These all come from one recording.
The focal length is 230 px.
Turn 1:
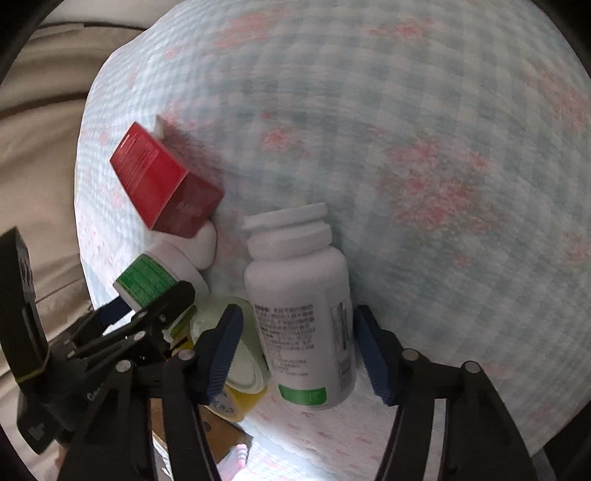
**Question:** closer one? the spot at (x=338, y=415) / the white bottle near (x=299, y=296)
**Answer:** the white bottle near (x=299, y=296)

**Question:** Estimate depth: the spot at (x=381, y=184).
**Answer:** 9.2 cm

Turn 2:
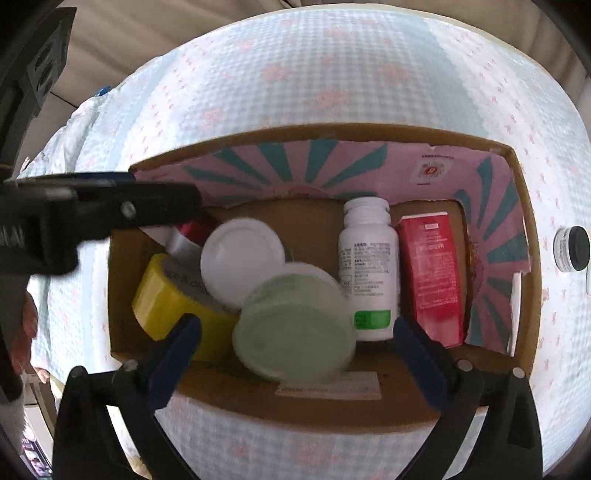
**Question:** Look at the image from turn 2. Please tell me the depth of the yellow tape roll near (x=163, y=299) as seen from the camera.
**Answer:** 13.1 cm

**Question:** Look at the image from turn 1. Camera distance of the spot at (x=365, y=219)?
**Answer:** 10.0 cm

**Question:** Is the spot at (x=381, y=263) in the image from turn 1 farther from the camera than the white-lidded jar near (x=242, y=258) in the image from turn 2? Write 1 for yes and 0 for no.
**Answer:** 0

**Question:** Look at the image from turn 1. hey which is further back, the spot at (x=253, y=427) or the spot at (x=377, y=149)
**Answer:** the spot at (x=253, y=427)

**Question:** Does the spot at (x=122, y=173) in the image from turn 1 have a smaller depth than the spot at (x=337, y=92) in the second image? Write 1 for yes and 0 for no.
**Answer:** 1

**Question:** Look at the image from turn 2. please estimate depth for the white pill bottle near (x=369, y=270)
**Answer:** 14.9 cm

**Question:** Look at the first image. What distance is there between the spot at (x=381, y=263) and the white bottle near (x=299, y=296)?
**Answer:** 4.3 cm

